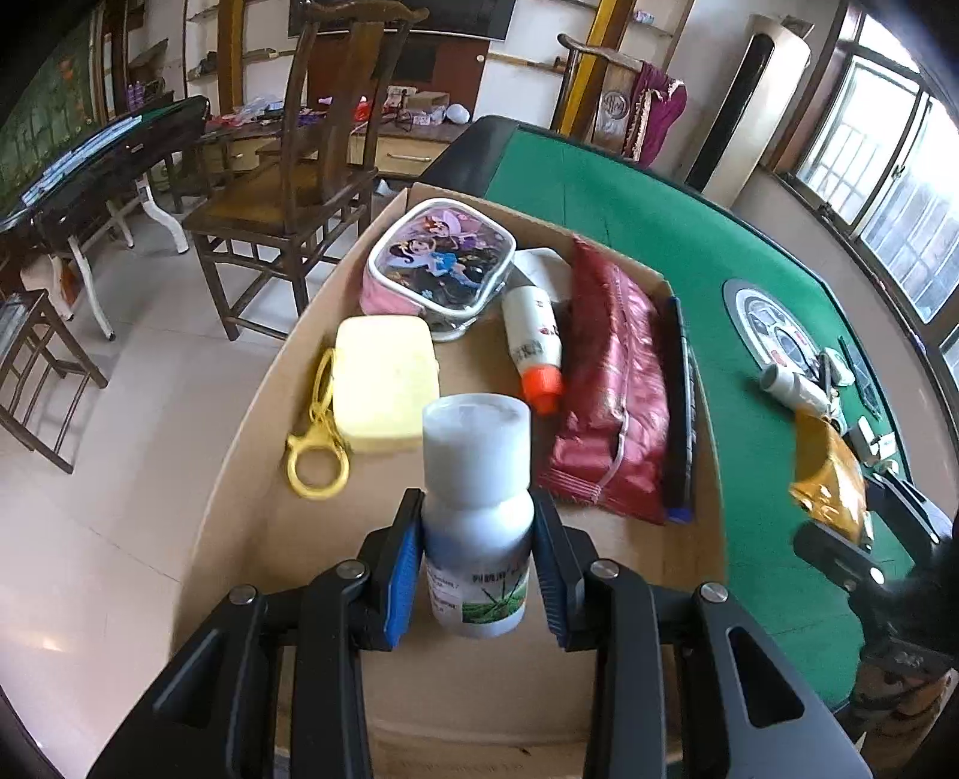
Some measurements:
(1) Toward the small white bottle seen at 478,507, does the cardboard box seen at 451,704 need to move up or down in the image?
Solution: Up
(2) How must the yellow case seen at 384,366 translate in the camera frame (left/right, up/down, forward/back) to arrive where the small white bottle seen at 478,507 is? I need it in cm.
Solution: Right 4 centimeters, down 4 centimeters, back 6 centimeters
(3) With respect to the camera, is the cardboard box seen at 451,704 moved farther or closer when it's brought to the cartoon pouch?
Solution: Farther
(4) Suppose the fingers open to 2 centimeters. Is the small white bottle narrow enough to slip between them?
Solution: No
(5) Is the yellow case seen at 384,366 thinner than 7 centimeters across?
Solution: Yes
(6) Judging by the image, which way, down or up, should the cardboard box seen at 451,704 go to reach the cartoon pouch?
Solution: Up
